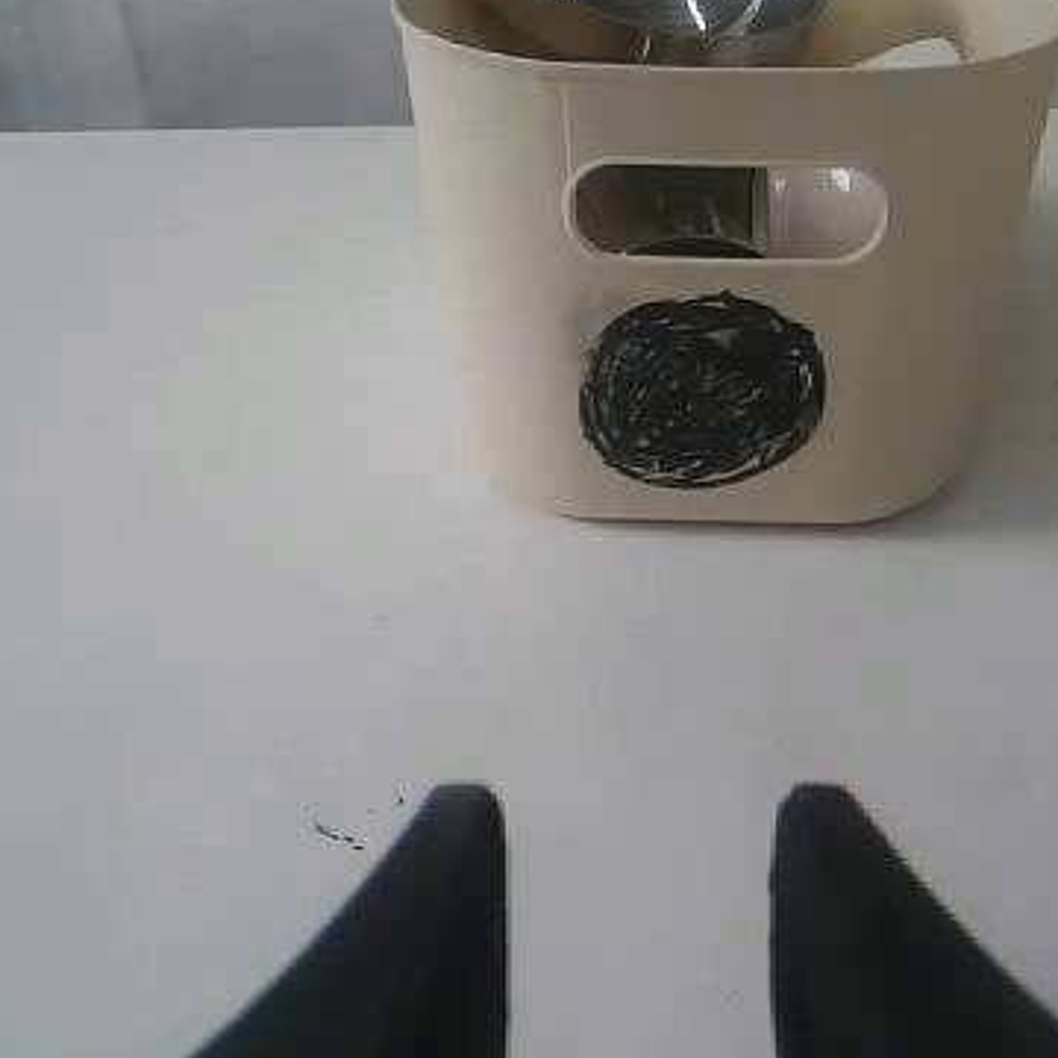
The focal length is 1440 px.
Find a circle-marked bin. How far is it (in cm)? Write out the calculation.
Position in the image: (636, 389)
Opposite edges: (427, 192), (1027, 192)
Size in pixels = 1027 - 427 = 600 px
True size ≈ 15.5 cm
Distance = focal length × true size / size in pixels = 1440 × 15.5 / 600 = 37.2 cm
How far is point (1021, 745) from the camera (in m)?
0.36
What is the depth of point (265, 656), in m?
0.38
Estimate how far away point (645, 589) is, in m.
0.41
